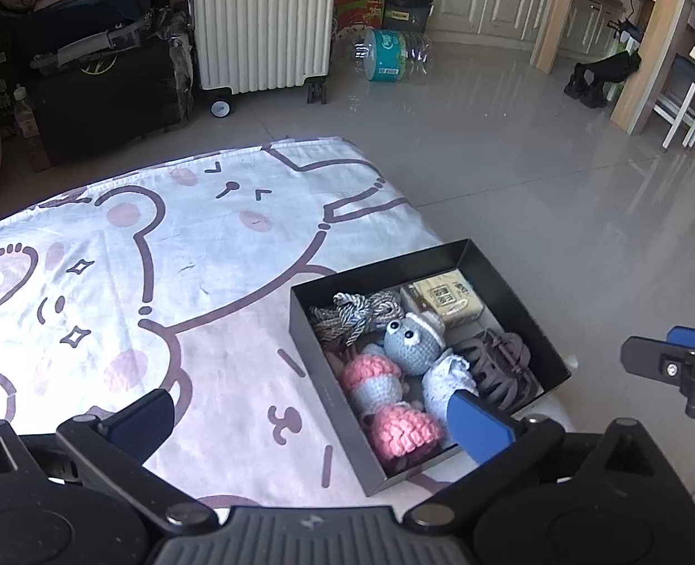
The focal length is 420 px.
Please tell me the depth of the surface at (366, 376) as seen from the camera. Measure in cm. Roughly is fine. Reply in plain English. The surface at (366, 376) is at a depth of 31cm.
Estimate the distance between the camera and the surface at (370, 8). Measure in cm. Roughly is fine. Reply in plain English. The estimated depth of the surface at (370, 8) from the camera is 119cm.
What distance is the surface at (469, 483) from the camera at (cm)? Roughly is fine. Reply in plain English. Relative to the camera, the surface at (469, 483) sits at a depth of 7cm.
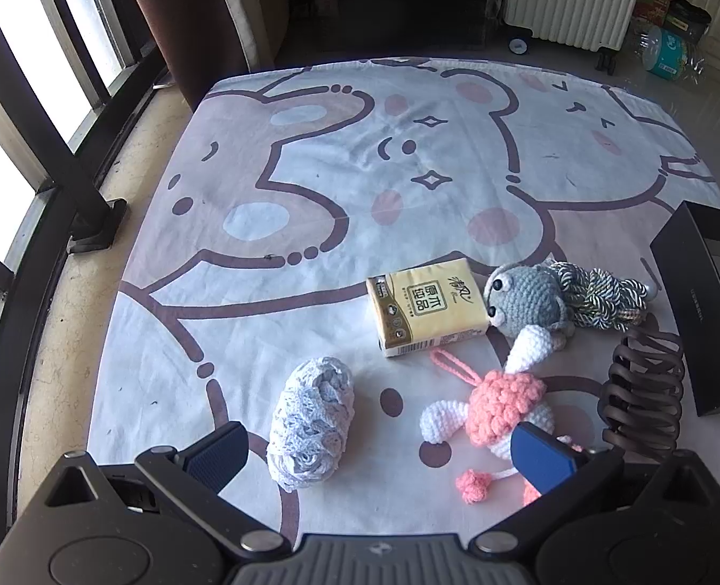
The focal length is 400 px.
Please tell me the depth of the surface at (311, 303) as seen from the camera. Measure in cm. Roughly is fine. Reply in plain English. The surface at (311, 303) is at a depth of 30cm.
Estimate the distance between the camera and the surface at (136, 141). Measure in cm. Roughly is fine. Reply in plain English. The estimated depth of the surface at (136, 141) from the camera is 56cm.
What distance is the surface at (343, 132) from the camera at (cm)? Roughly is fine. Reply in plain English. Relative to the camera, the surface at (343, 132) sits at a depth of 41cm.
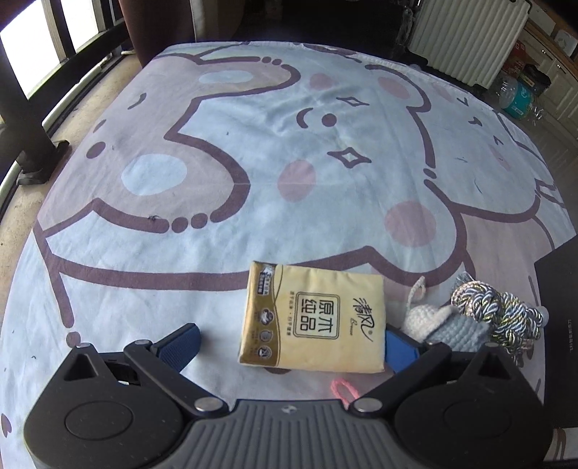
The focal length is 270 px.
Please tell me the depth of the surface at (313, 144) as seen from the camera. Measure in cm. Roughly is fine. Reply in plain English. The surface at (313, 144) is at a depth of 22cm.
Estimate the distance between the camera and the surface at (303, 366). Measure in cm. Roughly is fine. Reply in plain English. The estimated depth of the surface at (303, 366) from the camera is 12cm.
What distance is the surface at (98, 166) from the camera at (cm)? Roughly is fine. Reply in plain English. Relative to the camera, the surface at (98, 166) sits at a depth of 20cm.
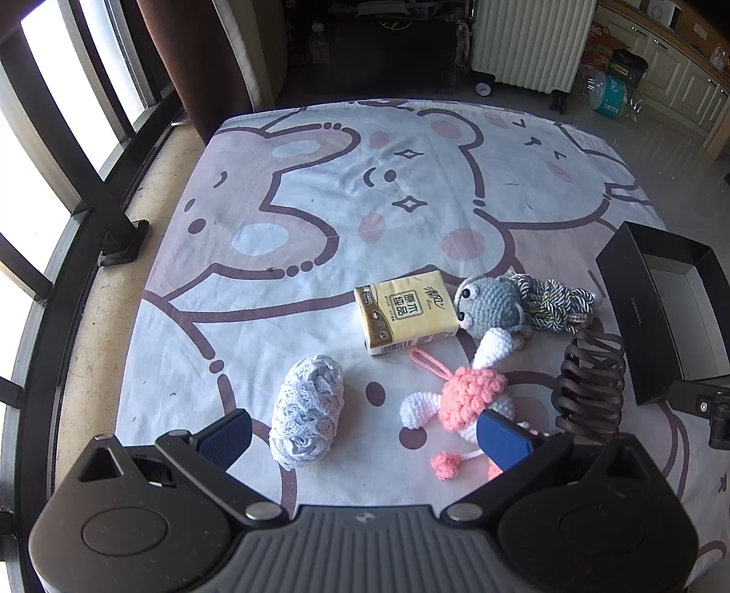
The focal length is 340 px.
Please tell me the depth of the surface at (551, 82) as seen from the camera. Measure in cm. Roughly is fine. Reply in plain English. The surface at (551, 82) is at a depth of 71cm.
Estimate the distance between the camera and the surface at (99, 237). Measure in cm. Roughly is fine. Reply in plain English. The estimated depth of the surface at (99, 237) from the camera is 34cm.
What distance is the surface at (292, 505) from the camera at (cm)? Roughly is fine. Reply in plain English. Relative to the camera, the surface at (292, 505) sits at a depth of 23cm.
